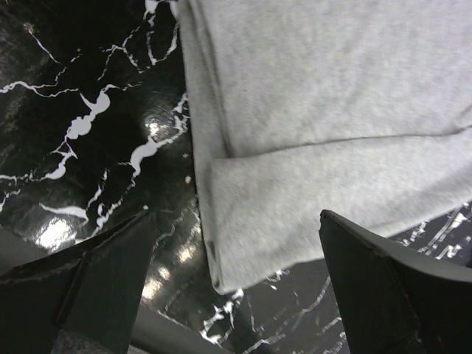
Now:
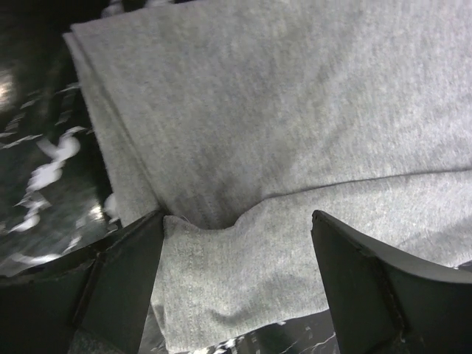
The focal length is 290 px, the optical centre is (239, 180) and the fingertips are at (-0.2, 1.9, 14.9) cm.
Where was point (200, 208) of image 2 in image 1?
[255, 147]
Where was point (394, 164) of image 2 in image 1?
[392, 126]
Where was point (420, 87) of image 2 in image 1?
[408, 67]
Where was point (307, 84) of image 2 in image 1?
[336, 53]
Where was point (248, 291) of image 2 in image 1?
[282, 230]
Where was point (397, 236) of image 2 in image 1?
[392, 192]
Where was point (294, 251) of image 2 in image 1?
[320, 196]
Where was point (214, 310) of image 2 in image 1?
[256, 247]
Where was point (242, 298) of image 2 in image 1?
[277, 235]
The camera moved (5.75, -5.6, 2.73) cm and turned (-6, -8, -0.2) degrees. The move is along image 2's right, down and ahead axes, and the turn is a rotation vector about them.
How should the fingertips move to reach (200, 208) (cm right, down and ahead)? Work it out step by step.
Match in image 1: (255, 147)
Lens distortion: small
Without the rotation = (255, 147) rotated by (6, 8, 0.2) degrees = (297, 115)
Parallax in x = 297 - 200 = 97 px
Pixels from centre = 297 - 239 = 58 px
Depth = (focal length * move right - pixels from centre * move ahead) / parallax = (290 * 5.75 - 58 * 2.73) / 97 = (1667.5 - 158.34) / 97 = 1509.16 / 97 = 15.6 cm
Right of the camera = (x - centre x) * depth / focal length = (200 - 239) * 15.6 / 290 = -2.1 cm
Down from the camera = (y - centre y) * depth / focal length = (208 - 180) * 15.6 / 290 = 1.5 cm
From the fingertips = (right, down, depth) - fingertips = (-2.1, 1.5, 15.6) - (-0.2, 1.9, 14.9) = (-1.9, -0.4, 0.7) cm
If I closed now, would that point be between the fingertips? maybe
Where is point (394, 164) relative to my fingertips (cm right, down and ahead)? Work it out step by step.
Match in image 1: (392, 126)
Lens distortion: small
Without the rotation = (392, 126) rotated by (6, 8, 0.2) degrees = (454, 88)
Parallax in y = 88 - 164 = -76 px
Pixels from centre = 88 - 180 = -92 px
Depth = (focal length * move down - pixels from centre * move ahead) / parallax = (290 * (-5.6) - (-92) * 2.73) / (-76) = (-1624 - (-251.16)) / (-76) = -1372.84 / (-76) = 18.1 cm
Right of the camera = (x - centre x) * depth / focal length = (394 - 239) * 18.1 / 290 = 9.7 cm
Down from the camera = (y - centre y) * depth / focal length = (164 - 180) * 18.1 / 290 = -1.0 cm
From the fingertips = (right, down, depth) - fingertips = (9.7, -1.0, 18.1) - (-0.2, 1.9, 14.9) = (9.9, -2.9, 3.2) cm
If I closed now, would that point be between the fingertips? no
